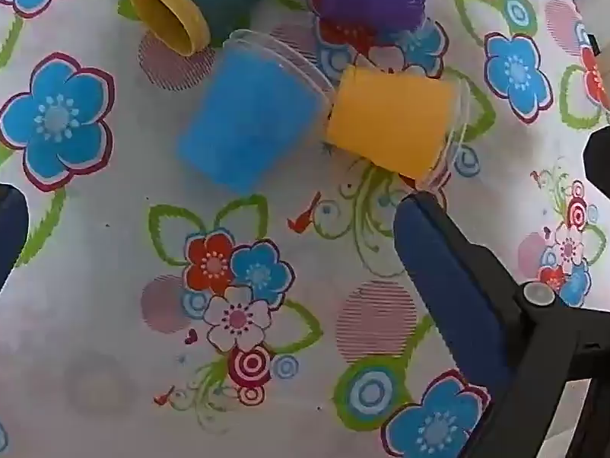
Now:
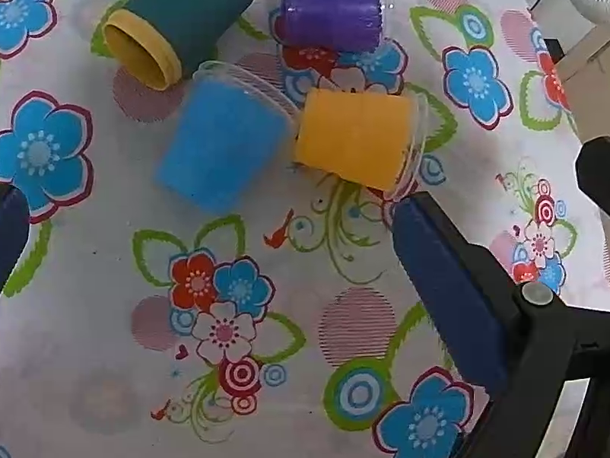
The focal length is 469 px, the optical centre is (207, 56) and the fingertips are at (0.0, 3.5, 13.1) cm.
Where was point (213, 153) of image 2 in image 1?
[239, 128]
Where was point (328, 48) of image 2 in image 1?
[366, 24]
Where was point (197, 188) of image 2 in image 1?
[220, 164]
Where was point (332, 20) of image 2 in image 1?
out of view
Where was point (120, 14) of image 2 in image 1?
out of view
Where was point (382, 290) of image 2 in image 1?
[405, 285]
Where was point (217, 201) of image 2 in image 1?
[241, 179]
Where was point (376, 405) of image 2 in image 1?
[387, 405]
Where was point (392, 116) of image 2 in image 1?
[430, 101]
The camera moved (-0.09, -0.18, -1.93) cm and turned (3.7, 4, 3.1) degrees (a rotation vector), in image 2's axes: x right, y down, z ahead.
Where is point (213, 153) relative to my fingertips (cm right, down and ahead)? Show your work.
Match in image 1: (239, 128)
Lens distortion: small
Corrected for the turn = (239, 128) rotated by (-3.7, -4, -3.1) degrees = (211, 158)
Shift in y = 158 - 153 = 5 px, too small to triangulate
Estimated depth ~ 27.5 cm
Right of the camera = (x - centre x) * depth / focal length = (213 - 207) * 27.5 / 469 = 0.4 cm
Down from the camera = (y - centre y) * depth / focal length = (153 - 56) * 27.5 / 469 = 5.7 cm
From the fingertips = (right, down, depth) - fingertips = (0.4, 5.7, 27.5) - (0.0, 3.5, 13.1) = (0.4, 2.2, 14.4) cm
Would closing now pinch that exact spot? no
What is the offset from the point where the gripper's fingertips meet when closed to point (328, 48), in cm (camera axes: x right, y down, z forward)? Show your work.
Match in image 1: (366, 24)
Lens distortion: small
Corrected for the turn = (366, 24) rotated by (-3.7, -4, -3.1) degrees = (329, 47)
Shift in x = 329 - 328 = 1 px, too small to triangulate
Estimated depth ~ 35.9 cm
Right of the camera ~ 9.5 cm
Down from the camera ~ -0.7 cm
From the fingertips = (right, down, depth) - fingertips = (9.5, -0.7, 35.9) - (0.0, 3.5, 13.1) = (9.5, -4.2, 22.8) cm
Would closing now pinch that exact spot? no
